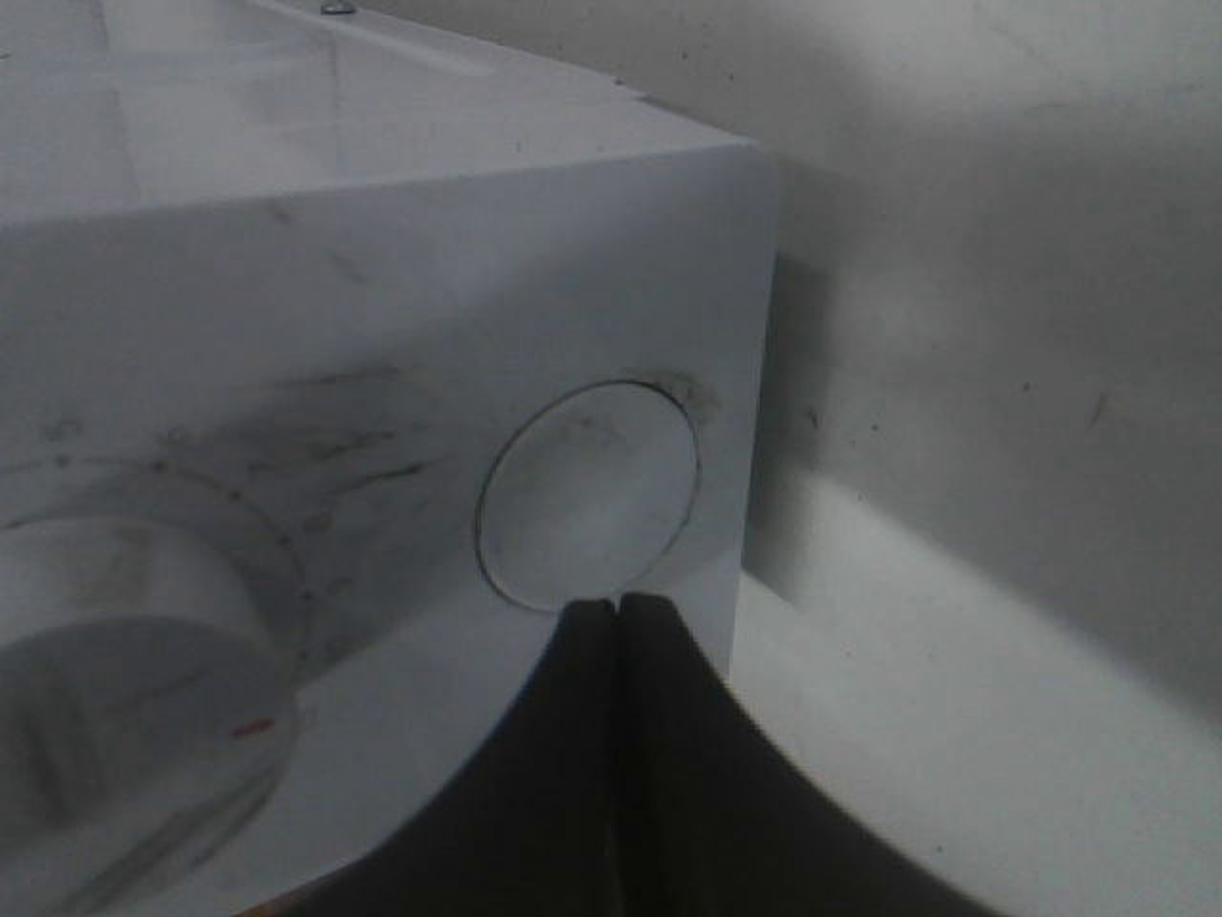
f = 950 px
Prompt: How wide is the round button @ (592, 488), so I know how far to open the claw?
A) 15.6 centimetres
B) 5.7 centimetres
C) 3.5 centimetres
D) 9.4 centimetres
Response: C

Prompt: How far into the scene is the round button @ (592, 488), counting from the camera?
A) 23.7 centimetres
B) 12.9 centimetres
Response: B

